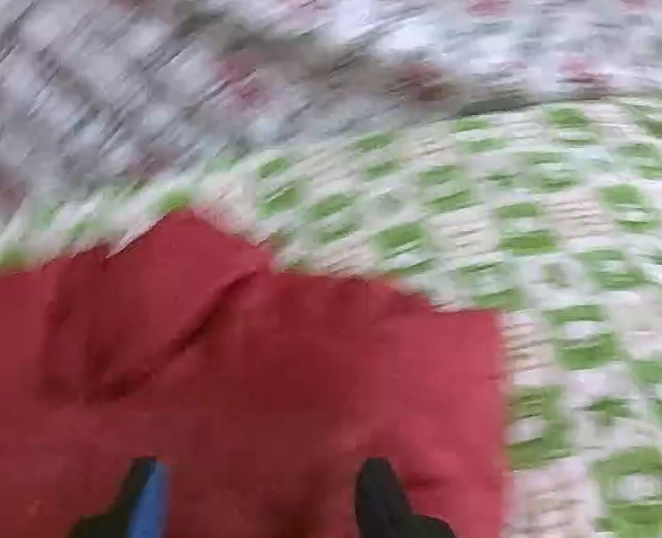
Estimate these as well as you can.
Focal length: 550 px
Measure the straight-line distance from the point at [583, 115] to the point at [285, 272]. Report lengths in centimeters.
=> about 28.6 centimeters
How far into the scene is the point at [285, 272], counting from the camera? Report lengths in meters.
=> about 0.316 meters
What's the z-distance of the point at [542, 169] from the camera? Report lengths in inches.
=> about 14.8 inches
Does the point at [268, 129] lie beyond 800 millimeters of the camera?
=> no
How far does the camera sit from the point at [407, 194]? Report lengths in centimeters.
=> about 39.2 centimeters
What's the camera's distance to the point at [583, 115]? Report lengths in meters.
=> about 0.409 meters
